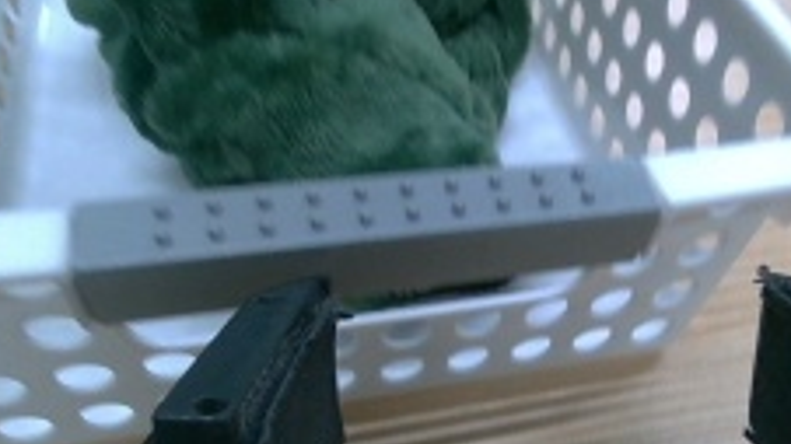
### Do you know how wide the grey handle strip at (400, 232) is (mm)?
Just about 16 millimeters.

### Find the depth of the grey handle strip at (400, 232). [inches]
It's about 4.0 inches away.

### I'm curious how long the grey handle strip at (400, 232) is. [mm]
79 millimeters.

